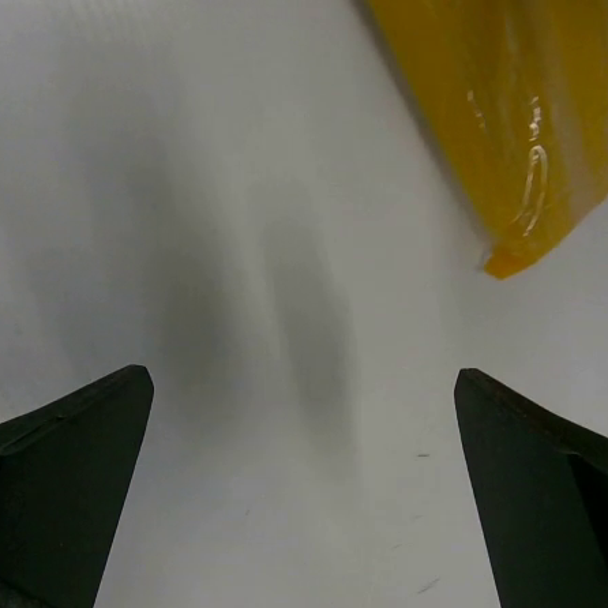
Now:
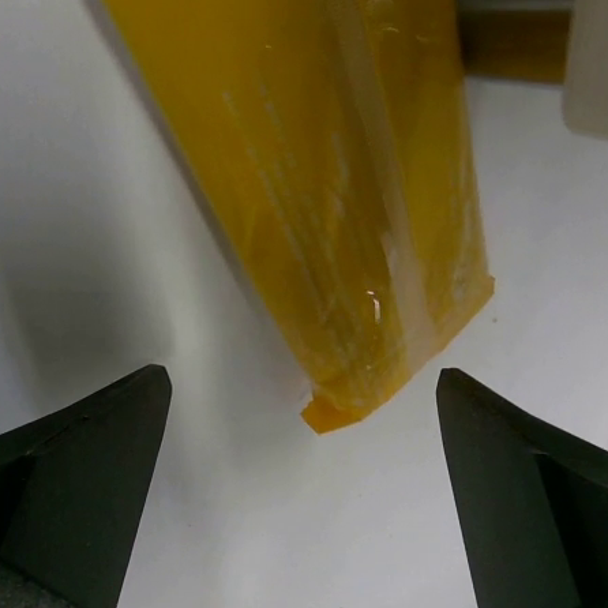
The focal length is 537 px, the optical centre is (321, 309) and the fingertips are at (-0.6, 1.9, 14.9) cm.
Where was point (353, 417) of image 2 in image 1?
[529, 260]
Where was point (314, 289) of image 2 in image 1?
[493, 145]
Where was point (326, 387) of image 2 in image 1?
[505, 235]
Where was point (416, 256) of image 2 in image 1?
[573, 112]
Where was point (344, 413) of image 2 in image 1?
[521, 258]
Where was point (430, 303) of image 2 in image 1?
[588, 156]
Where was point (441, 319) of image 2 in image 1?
[598, 172]
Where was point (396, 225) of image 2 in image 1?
[554, 81]
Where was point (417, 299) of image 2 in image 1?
[577, 151]
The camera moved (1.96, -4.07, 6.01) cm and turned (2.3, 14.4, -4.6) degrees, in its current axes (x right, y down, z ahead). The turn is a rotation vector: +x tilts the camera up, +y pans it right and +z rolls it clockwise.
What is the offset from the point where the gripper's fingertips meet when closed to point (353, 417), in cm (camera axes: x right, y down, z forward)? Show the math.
Same point in image 1: (529, 260)
Lens distortion: small
With the camera's turn undone = (529, 260) rotated by (-2.3, -14.4, 4.6) degrees = (387, 295)
Shift in y = 295 - 417 = -122 px
Pixels from centre = 295 - 309 = -14 px
Depth = (focal length * move down - pixels from centre * move ahead) / shift = (537 * (-4.07) - (-14) * 6.01) / (-122) = (-2185.59 - (-84.14)) / (-122) = -2101.45 / (-122) = 17.2 cm
Right of the camera = (x - centre x) * depth / focal length = (353 - 321) * 17.2 / 537 = 1.0 cm
Down from the camera = (y - centre y) * depth / focal length = (417 - 309) * 17.2 / 537 = 3.5 cm
Offset = (right, down, depth) - fingertips = (1.0, 3.5, 17.2) - (-0.6, 1.9, 14.9) = (1.6, 1.6, 2.3) cm
Between the fingers? no
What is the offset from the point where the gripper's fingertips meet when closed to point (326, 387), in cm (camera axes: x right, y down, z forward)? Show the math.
Same point in image 1: (505, 235)
Lens distortion: small
With the camera's turn undone = (505, 235) rotated by (-2.3, -14.4, 4.6) degrees = (367, 269)
Shift in y = 269 - 387 = -118 px
Pixels from centre = 269 - 309 = -40 px
Depth = (focal length * move down - pixels from centre * move ahead) / shift = (537 * (-4.07) - (-40) * 6.01) / (-118) = (-2185.59 - (-240.4)) / (-118) = -1945.19 / (-118) = 16.5 cm
Right of the camera = (x - centre x) * depth / focal length = (326 - 321) * 16.5 / 537 = 0.2 cm
Down from the camera = (y - centre y) * depth / focal length = (387 - 309) * 16.5 / 537 = 2.4 cm
Offset = (right, down, depth) - fingertips = (0.2, 2.4, 16.5) - (-0.6, 1.9, 14.9) = (0.8, 0.5, 1.6) cm
Between the fingers? maybe
